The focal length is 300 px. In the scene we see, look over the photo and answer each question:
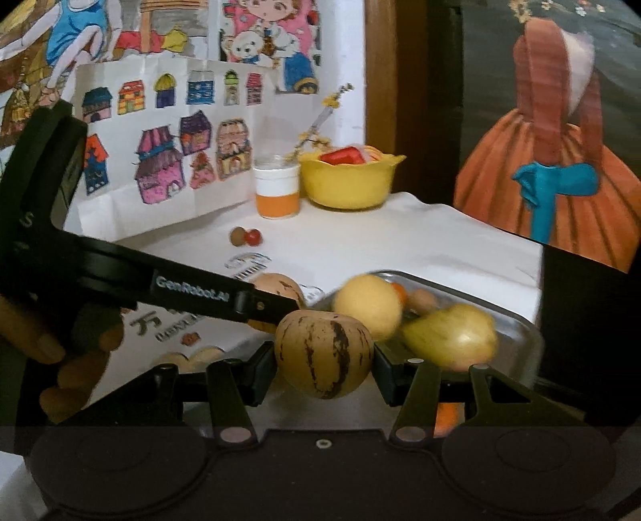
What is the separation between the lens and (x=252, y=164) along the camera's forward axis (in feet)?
1.672

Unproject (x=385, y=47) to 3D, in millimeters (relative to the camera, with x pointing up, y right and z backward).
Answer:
(504, 136, -508)

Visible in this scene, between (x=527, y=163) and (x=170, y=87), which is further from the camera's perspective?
(x=527, y=163)

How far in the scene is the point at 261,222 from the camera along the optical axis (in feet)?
1.684

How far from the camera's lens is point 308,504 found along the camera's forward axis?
1.50 inches

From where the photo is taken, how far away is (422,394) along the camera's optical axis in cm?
7.3

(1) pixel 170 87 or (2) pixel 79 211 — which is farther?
(1) pixel 170 87

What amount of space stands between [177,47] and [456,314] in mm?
496

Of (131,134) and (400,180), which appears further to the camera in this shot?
(400,180)

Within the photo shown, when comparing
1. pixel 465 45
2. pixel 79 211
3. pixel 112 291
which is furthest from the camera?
pixel 465 45

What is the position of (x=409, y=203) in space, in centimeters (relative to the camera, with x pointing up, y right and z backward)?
(15.5, 18.2, -60.6)

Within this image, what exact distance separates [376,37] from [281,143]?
340mm

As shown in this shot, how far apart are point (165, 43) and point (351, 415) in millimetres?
512

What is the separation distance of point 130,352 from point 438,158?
32.97 inches

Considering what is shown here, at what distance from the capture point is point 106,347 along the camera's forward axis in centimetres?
12.7

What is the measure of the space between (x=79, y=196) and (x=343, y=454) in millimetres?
434

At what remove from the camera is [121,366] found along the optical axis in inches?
8.48

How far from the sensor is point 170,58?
12.07 inches

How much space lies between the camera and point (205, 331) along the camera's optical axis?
264 mm

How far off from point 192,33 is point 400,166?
1.746 ft

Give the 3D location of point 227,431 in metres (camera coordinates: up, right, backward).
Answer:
(-0.033, -0.020, -0.055)

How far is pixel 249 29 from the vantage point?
384 millimetres

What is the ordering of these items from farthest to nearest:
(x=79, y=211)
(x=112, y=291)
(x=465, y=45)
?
(x=465, y=45) → (x=79, y=211) → (x=112, y=291)
